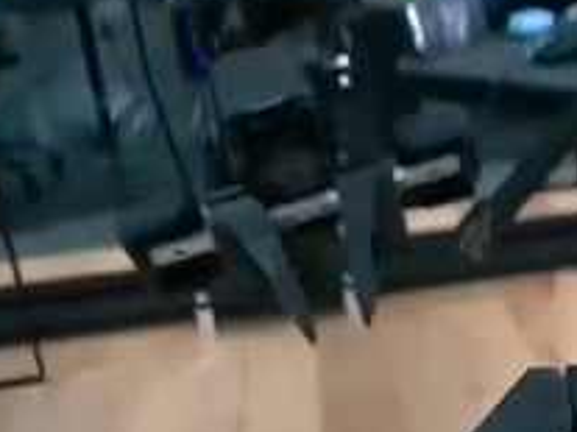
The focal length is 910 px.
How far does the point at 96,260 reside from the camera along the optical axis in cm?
80.6

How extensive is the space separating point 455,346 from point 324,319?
114mm

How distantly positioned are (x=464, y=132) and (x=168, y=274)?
172mm

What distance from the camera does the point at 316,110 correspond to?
0.457 m

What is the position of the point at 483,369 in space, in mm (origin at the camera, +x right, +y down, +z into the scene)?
(125, 98, 565)

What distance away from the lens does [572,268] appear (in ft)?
2.255

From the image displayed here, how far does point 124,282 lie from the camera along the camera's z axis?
751 millimetres

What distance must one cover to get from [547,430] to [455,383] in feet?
1.611

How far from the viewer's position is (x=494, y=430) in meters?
0.080

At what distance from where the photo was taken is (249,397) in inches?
22.99

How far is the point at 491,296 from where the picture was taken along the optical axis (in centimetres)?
66.7

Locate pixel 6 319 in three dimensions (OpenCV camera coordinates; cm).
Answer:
(-20.3, 7.8, 72.1)

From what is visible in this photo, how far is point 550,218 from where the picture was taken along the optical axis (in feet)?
2.412

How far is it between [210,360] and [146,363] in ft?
0.148

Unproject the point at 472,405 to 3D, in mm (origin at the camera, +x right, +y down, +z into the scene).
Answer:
(110, 114, 528)

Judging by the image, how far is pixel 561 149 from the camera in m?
0.673

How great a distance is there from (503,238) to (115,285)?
30.9cm
